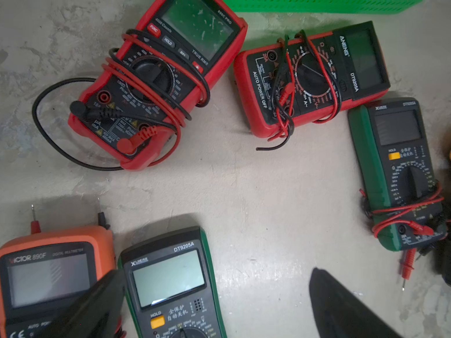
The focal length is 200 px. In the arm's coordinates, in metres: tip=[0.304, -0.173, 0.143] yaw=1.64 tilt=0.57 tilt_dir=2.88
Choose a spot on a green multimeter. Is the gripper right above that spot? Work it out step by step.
Green multimeter: at (172, 289)
Spot straight below the gripper: (197, 230)
Offset right in the picture ≈ -0.025 m
Offset up in the picture ≈ -0.050 m
Picture right, in the arm's axes = (cos(yaw), sin(yaw)) = (cos(1.64), sin(1.64)) = (-0.069, 0.998)
Picture up, in the arm's axes = (-sin(yaw), cos(yaw)) = (-0.998, -0.069)
Move = offset right × picture right + offset up × picture up = -0.025 × (-0.069, 0.998) + (-0.050) × (-0.998, -0.069) = (0.052, -0.021) m
Target = tip + move = (0.304, -0.173) + (0.052, -0.021) = (0.356, -0.194) m
Distance to move = √(0.052² + (-0.021)²) = 0.056 m
Lined up (within 0.02 m)? 0.056 ≥ 0.02, so no
